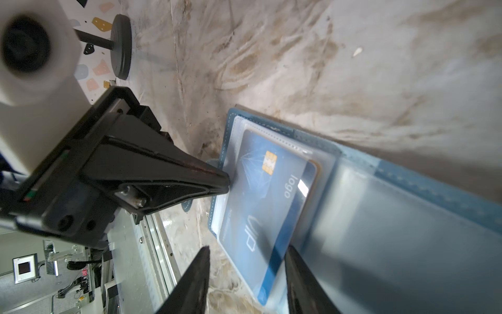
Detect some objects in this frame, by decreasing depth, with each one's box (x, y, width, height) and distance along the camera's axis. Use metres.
1. dark gray round stand: [75, 14, 57, 66], 0.336 m
2. blue card holder: [219, 108, 283, 205], 0.069 m

